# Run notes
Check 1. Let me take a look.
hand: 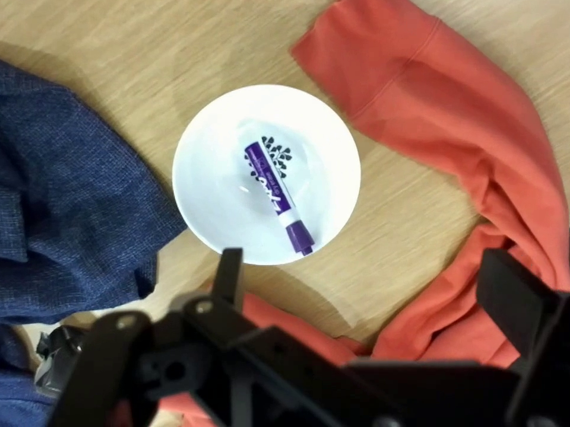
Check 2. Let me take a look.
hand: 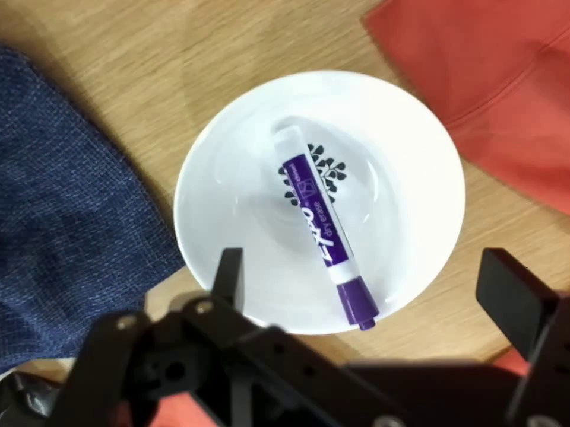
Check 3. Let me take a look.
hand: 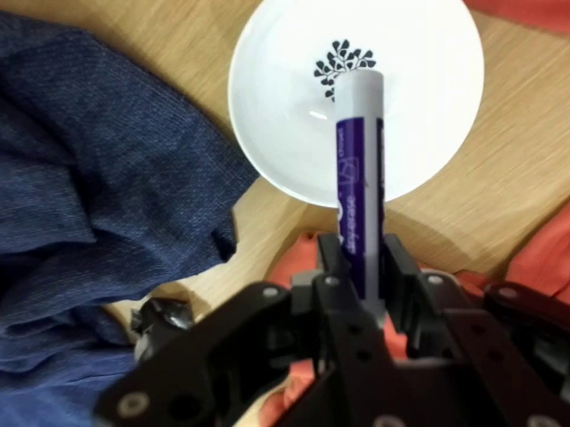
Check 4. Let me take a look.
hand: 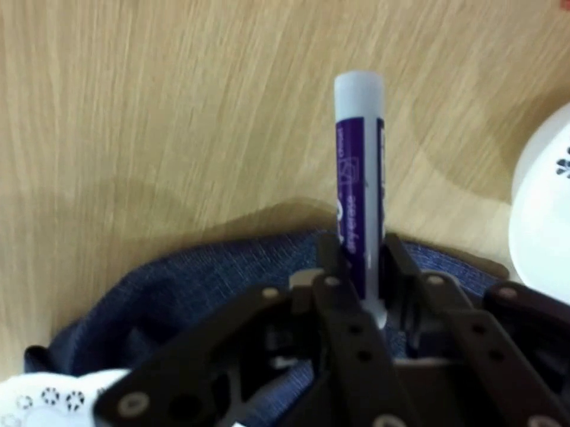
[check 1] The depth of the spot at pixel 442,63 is 35.6 cm.
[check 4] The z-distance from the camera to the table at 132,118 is 27.5 cm.
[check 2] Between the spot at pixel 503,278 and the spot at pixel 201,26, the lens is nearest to the spot at pixel 503,278.
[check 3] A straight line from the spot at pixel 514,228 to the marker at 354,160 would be 29.3 cm long.
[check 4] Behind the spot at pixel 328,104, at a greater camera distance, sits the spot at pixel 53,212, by 4.3 cm.
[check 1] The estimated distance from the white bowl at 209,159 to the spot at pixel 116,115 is 9.0 cm.
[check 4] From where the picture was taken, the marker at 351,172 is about 15.4 cm away.
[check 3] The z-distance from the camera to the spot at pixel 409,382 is 8.9 cm.
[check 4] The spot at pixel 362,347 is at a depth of 9.2 cm.
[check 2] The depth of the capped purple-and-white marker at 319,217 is 24.6 cm.
